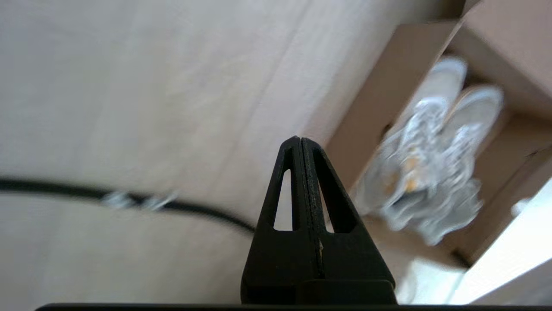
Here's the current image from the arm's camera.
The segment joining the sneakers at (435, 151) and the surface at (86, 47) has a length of 0.521m.
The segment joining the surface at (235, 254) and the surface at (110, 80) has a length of 0.382m.
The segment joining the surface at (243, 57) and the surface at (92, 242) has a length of 0.406m.
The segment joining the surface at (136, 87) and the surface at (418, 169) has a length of 0.436m.
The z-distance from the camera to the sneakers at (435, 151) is 0.417m.
